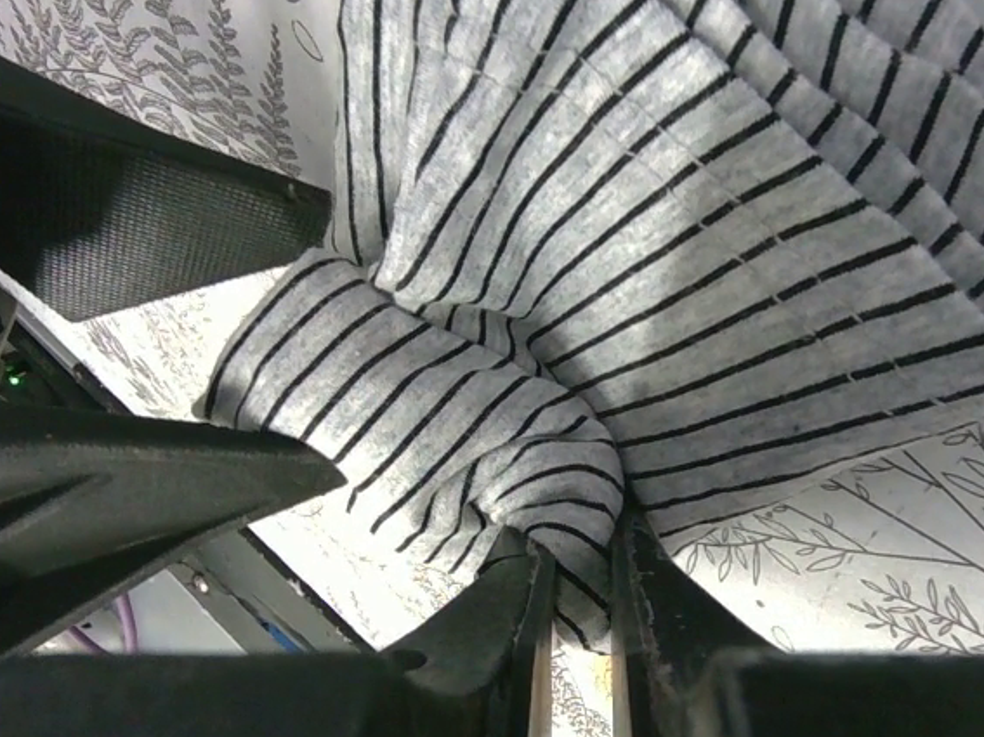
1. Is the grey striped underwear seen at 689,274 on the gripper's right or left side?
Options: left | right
right
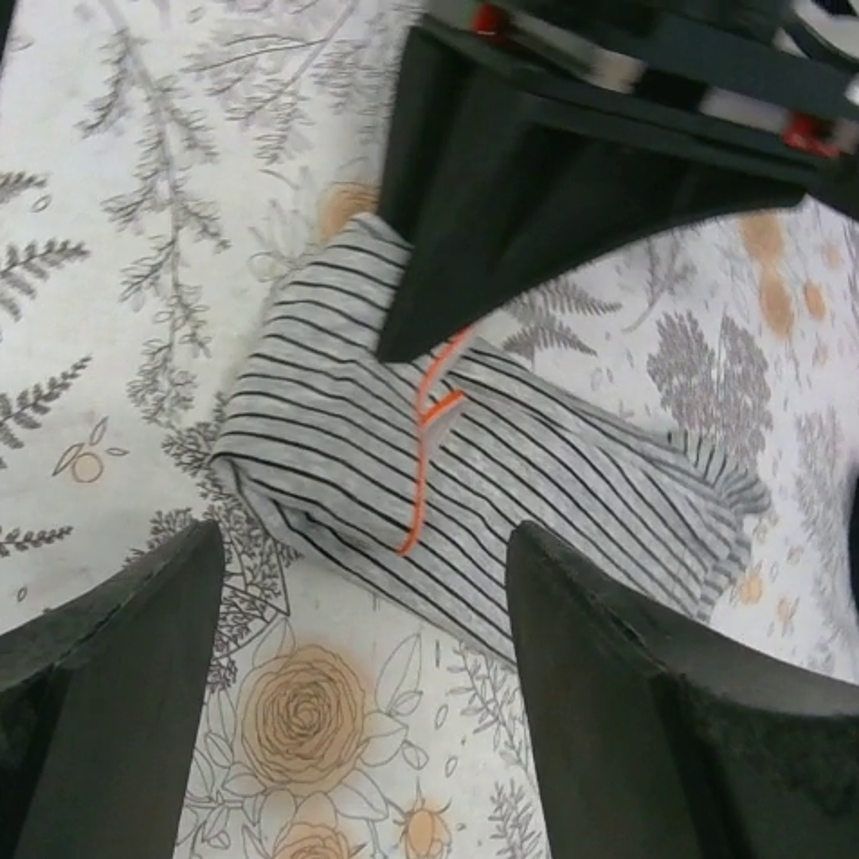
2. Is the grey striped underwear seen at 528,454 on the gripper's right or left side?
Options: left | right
right
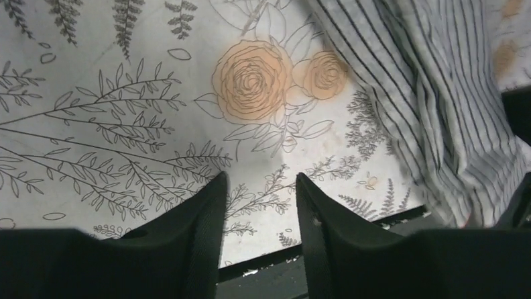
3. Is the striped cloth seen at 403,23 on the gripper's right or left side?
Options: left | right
right
